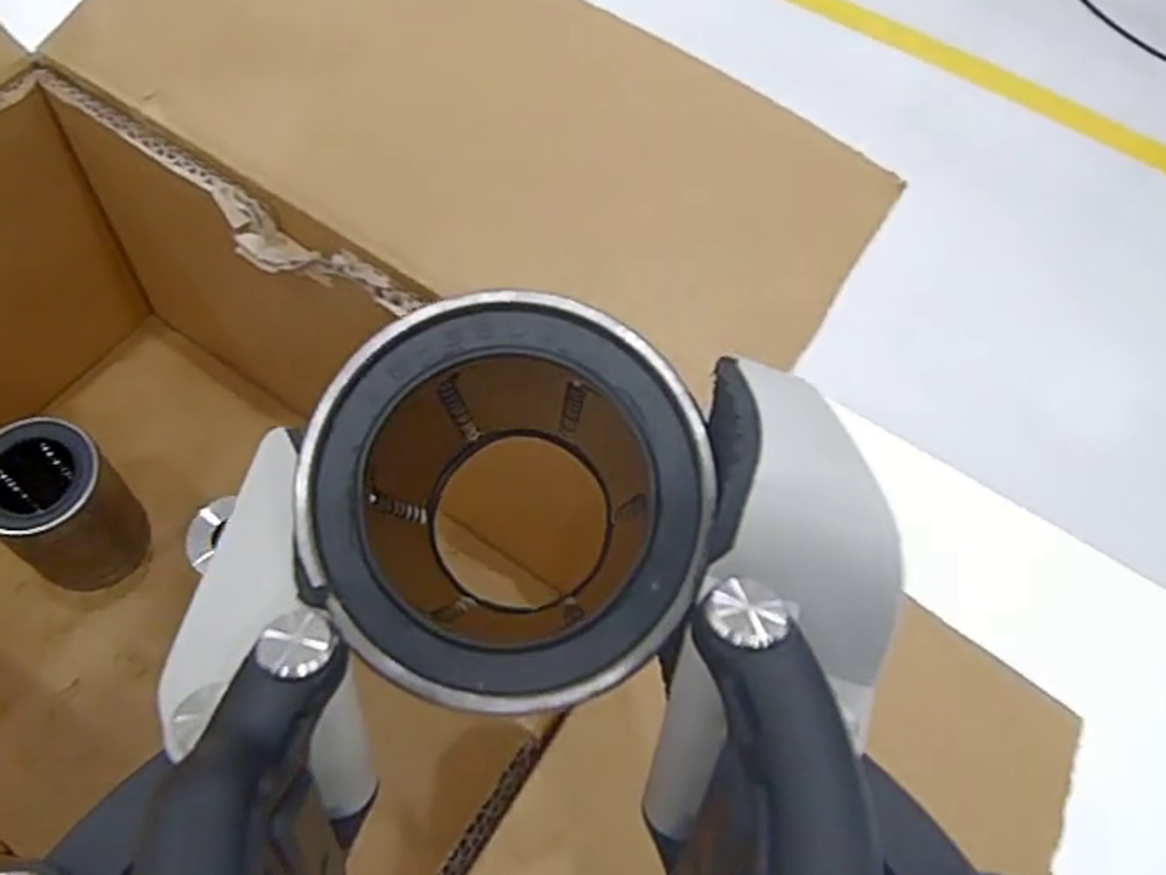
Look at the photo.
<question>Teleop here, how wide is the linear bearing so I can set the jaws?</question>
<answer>4.8 centimetres</answer>
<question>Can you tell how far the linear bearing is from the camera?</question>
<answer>9.5 centimetres</answer>
